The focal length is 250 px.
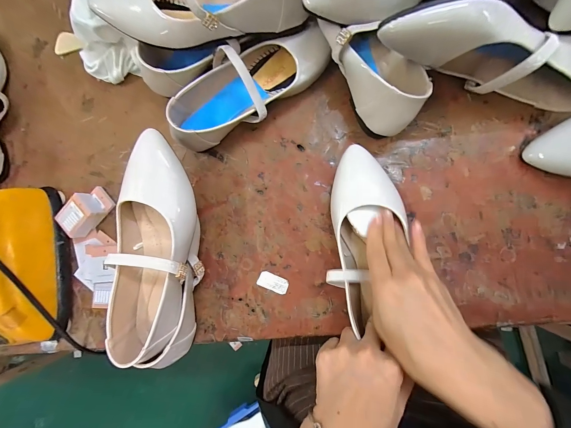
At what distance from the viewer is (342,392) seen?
219 millimetres

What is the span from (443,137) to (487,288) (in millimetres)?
185

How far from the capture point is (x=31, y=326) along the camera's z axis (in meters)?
0.326

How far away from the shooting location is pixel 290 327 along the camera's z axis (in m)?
0.323

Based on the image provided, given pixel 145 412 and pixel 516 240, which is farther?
pixel 145 412

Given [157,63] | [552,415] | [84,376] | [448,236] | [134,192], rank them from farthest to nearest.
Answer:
[84,376], [157,63], [448,236], [134,192], [552,415]

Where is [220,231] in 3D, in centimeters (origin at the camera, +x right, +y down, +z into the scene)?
(-8.7, 2.3, 34.5)

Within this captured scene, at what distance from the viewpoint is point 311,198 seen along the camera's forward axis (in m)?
0.328

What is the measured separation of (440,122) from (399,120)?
0.077 meters

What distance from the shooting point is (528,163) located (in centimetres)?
29.6

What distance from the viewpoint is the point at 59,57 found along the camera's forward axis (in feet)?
1.287

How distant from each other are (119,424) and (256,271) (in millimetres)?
1686

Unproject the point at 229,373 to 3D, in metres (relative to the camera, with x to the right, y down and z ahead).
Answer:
(-0.337, 0.956, 1.525)

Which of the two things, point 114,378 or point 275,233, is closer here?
point 275,233

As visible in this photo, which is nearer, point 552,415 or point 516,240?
point 552,415

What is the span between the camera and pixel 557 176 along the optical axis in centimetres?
29.3

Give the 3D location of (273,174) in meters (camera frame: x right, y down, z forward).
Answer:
(-0.015, -0.053, 0.339)

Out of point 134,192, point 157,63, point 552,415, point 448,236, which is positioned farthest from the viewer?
point 157,63

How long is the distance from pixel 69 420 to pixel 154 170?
69.92 inches

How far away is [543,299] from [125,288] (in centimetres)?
47.0

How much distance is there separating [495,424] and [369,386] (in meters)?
0.084

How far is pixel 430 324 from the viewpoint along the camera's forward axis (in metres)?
0.203

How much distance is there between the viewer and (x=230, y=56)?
0.294m
